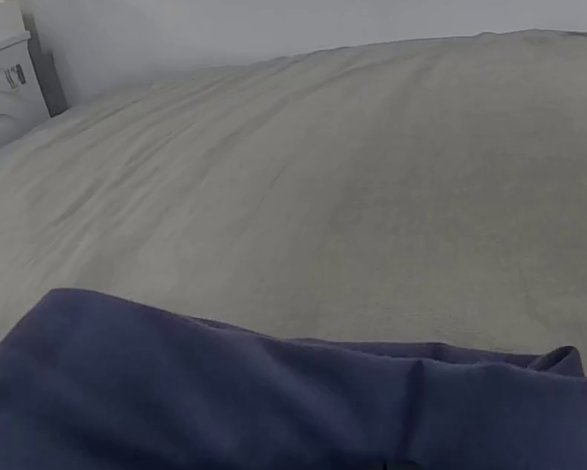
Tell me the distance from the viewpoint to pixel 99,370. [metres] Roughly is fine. 0.15 meters
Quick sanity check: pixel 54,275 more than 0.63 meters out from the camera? nope
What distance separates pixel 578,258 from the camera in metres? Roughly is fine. 0.16 meters
